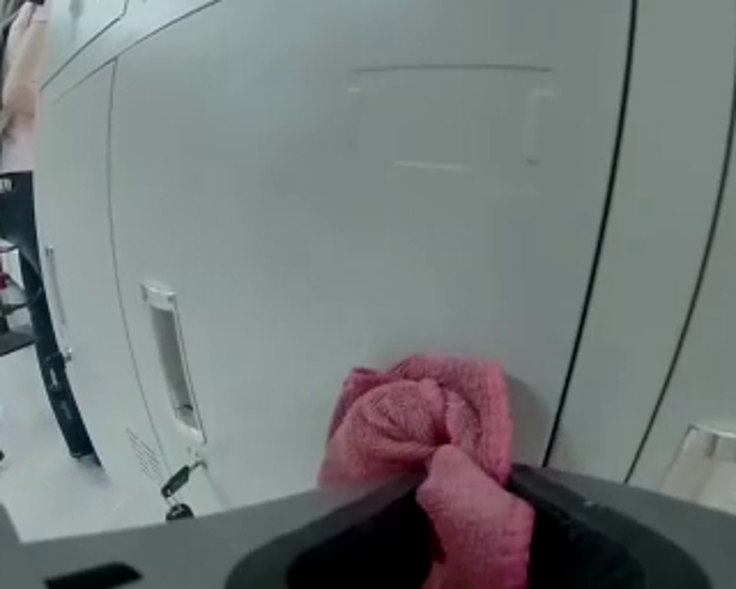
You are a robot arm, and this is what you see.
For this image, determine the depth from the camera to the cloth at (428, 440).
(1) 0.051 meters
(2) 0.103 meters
2
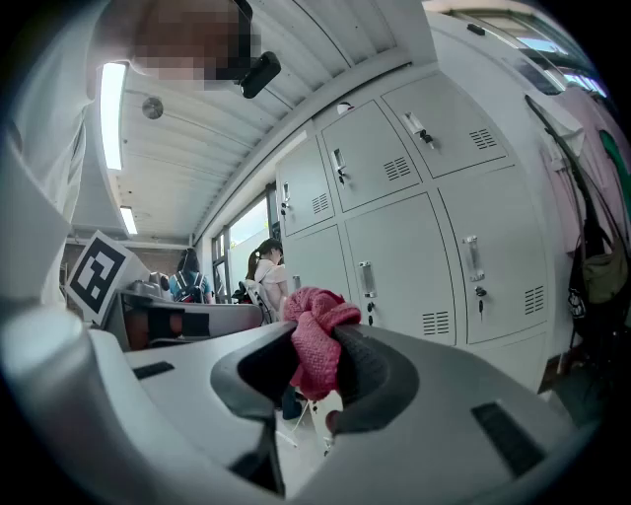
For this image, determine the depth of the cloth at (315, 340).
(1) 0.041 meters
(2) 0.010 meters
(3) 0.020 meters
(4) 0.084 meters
4
